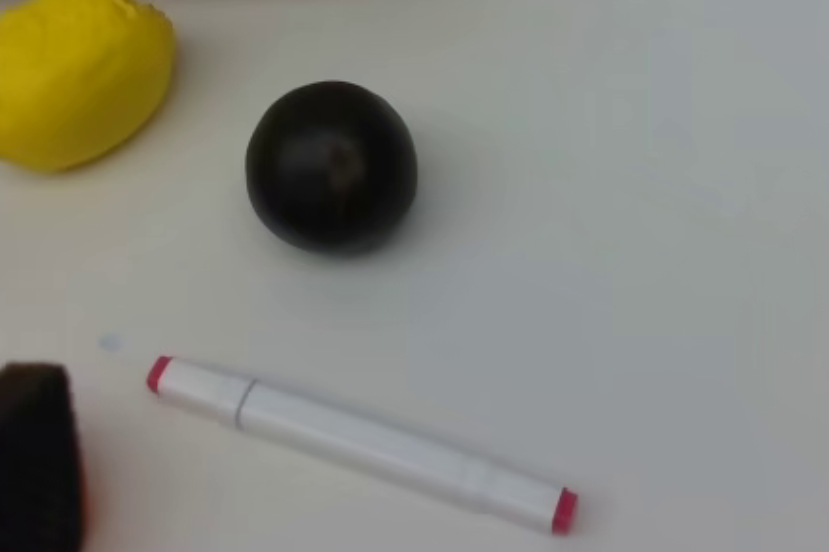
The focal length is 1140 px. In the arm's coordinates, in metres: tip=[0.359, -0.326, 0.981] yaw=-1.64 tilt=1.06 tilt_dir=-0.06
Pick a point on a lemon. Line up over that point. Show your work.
Lemon: pixel (67, 73)
Going straight down, the gripper lands: below the picture
Offset right in the picture ≈ -0.168 m
Offset up in the picture ≈ 0.238 m
Picture right, in the arm's axes = (cos(yaw), sin(yaw)) = (cos(-1.64), sin(-1.64)) = (-0.069, -0.998)
Picture up, in the arm's axes = (-sin(yaw), cos(yaw)) = (0.998, -0.069)
Move = offset right × picture right + offset up × picture up = -0.168 × (-0.069, -0.998) + 0.238 × (0.998, -0.069) = (0.249, 0.151) m
Target = tip + move = (0.359, -0.326) + (0.249, 0.151) = (0.608, -0.175) m
Length of the move = √(0.249² + 0.151²) = 0.291 m
Lined up to begin with (within 0.02 m)? 0.291 ≥ 0.02, so no
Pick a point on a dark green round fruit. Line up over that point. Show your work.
Dark green round fruit: pixel (329, 148)
Going straight down, the gripper lands: below the picture
Offset right in the picture ≈ -0.065 m
Offset up in the picture ≈ 0.194 m
Picture right, in the arm's axes = (cos(yaw), sin(yaw)) = (cos(-1.64), sin(-1.64)) = (-0.069, -0.998)
Picture up, in the arm's axes = (-sin(yaw), cos(yaw)) = (0.998, -0.069)
Move = offset right × picture right + offset up × picture up = -0.065 × (-0.069, -0.998) + 0.194 × (0.998, -0.069) = (0.198, 0.051) m
Target = tip + move = (0.359, -0.326) + (0.198, 0.051) = (0.557, -0.275) m
Length of the move = √(0.198² + 0.051²) = 0.204 m
Lined up to begin with (within 0.02 m)? 0.204 ≥ 0.02, so no
